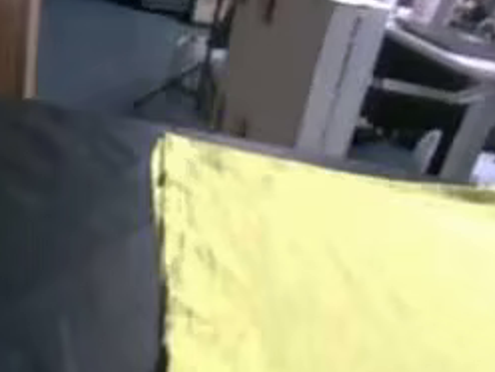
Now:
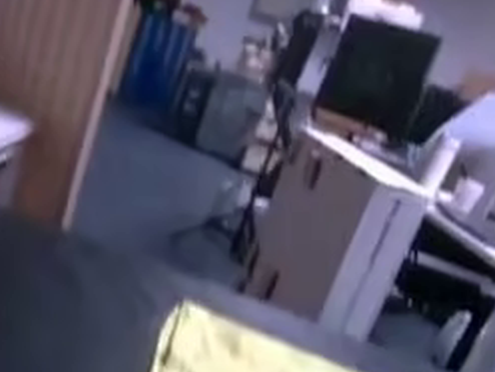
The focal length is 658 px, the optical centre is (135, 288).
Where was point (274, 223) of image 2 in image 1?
[235, 68]
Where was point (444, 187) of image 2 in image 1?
[402, 0]
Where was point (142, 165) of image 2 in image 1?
[90, 35]
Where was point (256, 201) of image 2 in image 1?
[213, 52]
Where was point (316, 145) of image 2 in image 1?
out of view
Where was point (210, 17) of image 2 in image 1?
out of view
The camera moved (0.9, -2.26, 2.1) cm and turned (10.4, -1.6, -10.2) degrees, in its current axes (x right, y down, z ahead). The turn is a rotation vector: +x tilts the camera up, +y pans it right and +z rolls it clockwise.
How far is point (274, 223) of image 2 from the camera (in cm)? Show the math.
Match in image 1: (235, 68)
Lens distortion: small
Without the rotation = (235, 68) rotated by (-10.4, 1.6, 10.2) degrees = (275, 215)
Parallax in y = 215 - 223 = -8 px, too small to triangulate
Estimated depth: about 180.3 cm
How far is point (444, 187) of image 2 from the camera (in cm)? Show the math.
Match in image 1: (402, 0)
Lens distortion: small
Without the rotation = (402, 0) rotated by (-10.4, 1.6, 10.2) degrees = (443, 180)
Parallax in y = 180 - 187 = -7 px, too small to triangulate
Estimated depth: about 192.7 cm
